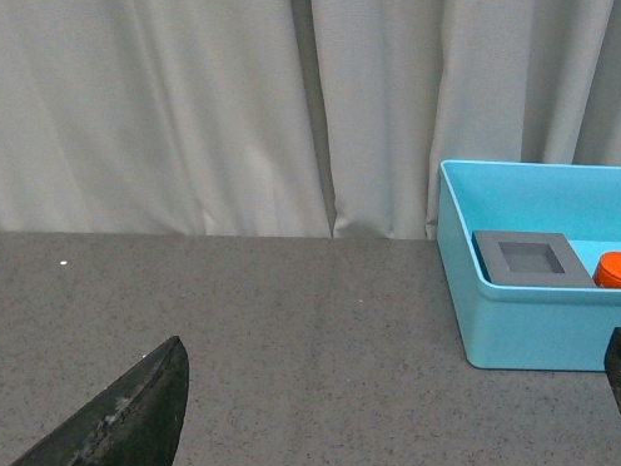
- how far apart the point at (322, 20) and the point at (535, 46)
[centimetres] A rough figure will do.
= 23
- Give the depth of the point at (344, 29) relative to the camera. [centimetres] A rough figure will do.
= 49
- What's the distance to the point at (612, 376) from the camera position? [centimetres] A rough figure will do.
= 9
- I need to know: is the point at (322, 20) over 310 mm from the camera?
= Yes
